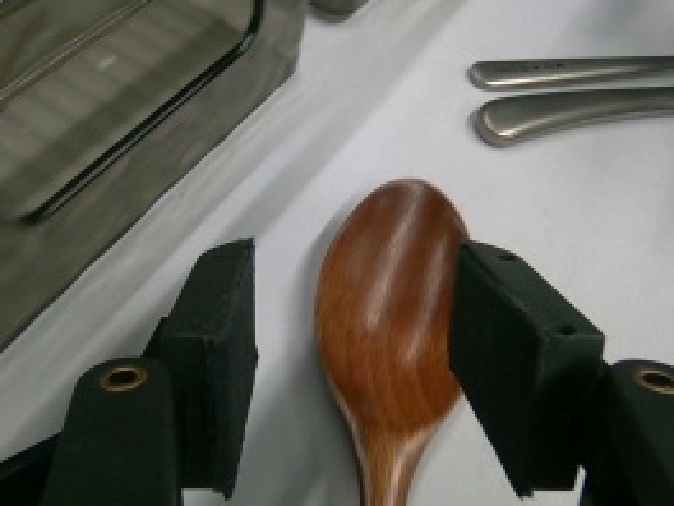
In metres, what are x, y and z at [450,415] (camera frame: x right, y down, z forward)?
(0.028, 0.040, 0.140)

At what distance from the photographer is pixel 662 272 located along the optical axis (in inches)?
7.01

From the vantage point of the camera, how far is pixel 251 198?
0.527 ft

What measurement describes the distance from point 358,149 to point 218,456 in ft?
0.40

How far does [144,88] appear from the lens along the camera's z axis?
0.17 m

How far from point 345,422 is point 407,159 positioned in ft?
0.29

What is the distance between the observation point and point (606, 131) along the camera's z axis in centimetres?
20.7

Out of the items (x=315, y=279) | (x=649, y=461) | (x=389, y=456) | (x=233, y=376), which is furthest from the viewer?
(x=315, y=279)

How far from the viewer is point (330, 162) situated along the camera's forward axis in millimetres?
174

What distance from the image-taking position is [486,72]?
20.7 cm

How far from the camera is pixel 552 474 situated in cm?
7.6

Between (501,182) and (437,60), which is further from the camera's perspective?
(437,60)

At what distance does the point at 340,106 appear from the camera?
7.37 inches

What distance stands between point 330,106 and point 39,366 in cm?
11.8

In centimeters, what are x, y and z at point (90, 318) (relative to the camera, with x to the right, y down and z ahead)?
(-6.1, 1.6, 13.3)

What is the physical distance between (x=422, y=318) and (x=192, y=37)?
0.412ft

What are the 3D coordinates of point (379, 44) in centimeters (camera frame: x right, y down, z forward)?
(1.5, -7.8, 20.8)

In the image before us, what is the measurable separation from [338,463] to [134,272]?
0.07 meters

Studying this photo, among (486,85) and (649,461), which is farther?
(486,85)

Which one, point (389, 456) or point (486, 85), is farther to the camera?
point (486, 85)

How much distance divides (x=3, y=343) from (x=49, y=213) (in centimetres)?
3.5

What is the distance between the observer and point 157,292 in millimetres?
140

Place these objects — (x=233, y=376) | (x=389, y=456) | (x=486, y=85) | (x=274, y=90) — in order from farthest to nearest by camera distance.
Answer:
(x=486, y=85), (x=274, y=90), (x=389, y=456), (x=233, y=376)
